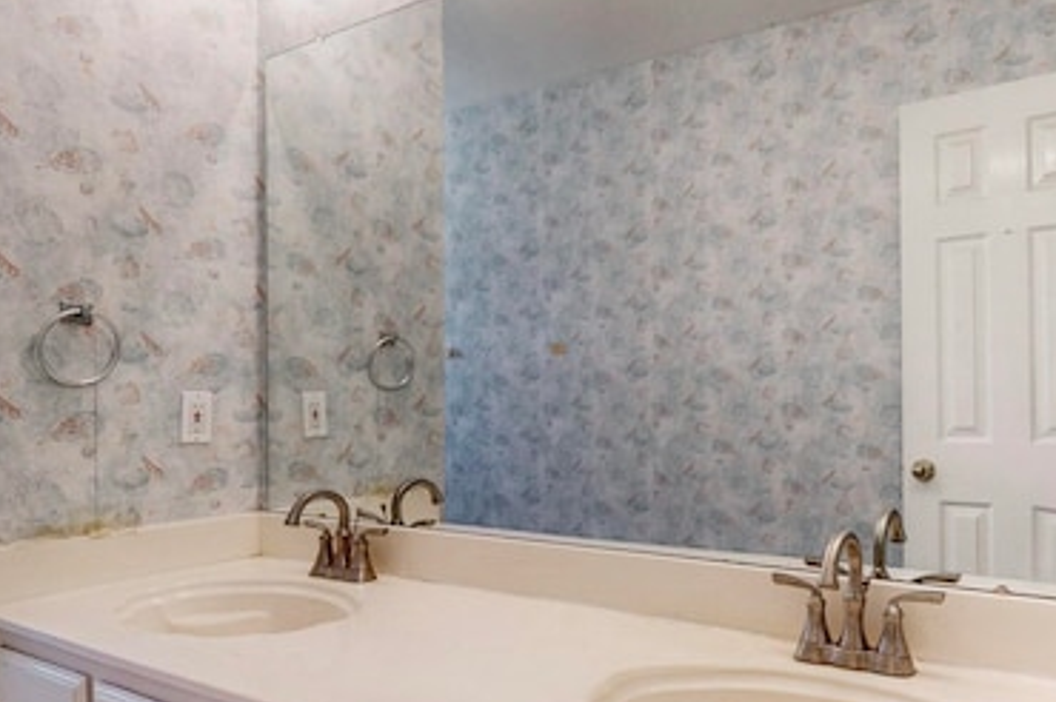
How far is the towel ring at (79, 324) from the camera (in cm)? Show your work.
Edge pixels: (29, 347), (122, 347)
Real span ≈ 18.3 cm
Span in the image = 122 - 29 = 93 px
Focal length ≈ 890 px
Distance = focal length · real span / span in the image = 890 · 18.3 / 93 = 175.1 cm
